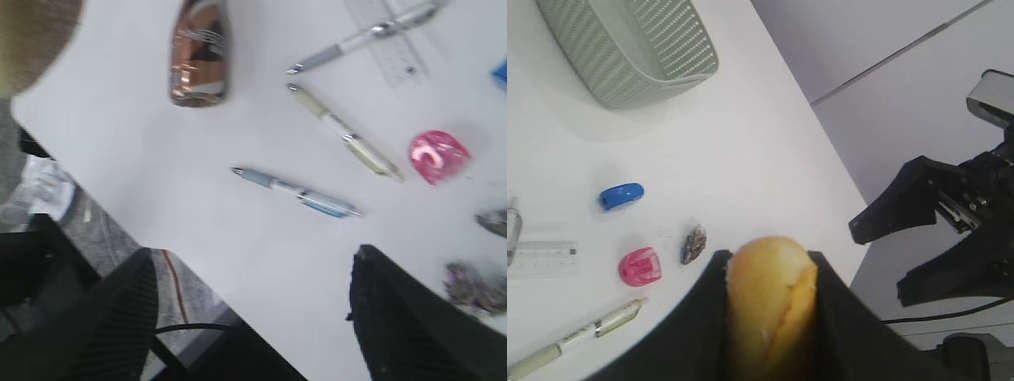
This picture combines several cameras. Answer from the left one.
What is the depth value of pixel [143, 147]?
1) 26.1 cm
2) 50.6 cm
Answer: 2) 50.6 cm
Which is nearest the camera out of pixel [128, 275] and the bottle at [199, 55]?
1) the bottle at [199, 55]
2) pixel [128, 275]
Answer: 2) pixel [128, 275]
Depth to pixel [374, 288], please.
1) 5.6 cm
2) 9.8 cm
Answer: 2) 9.8 cm
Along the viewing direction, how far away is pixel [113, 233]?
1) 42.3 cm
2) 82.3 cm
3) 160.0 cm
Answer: 3) 160.0 cm
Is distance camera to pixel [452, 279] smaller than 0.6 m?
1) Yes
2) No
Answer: 1) Yes
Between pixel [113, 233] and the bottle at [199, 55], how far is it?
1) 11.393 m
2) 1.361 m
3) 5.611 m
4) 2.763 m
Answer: 2) 1.361 m
